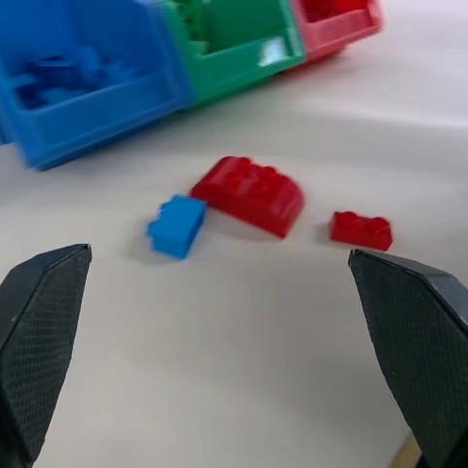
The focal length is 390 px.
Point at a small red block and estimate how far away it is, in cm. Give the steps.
Location: (361, 229)
Opposite edges: (330, 224), (391, 236)
Size in the image = √((391 − 330)² + (236 − 224)²) = 62 px
True size ≈ 3.2 cm
Distance from the camera = focal length × true size / size in the image = 390 × 3.2 / 62 = 20.1 cm
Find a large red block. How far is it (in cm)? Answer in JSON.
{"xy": [251, 194], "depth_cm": 21.7}
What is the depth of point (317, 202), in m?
0.24
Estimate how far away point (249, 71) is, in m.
0.29
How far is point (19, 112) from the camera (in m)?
0.21
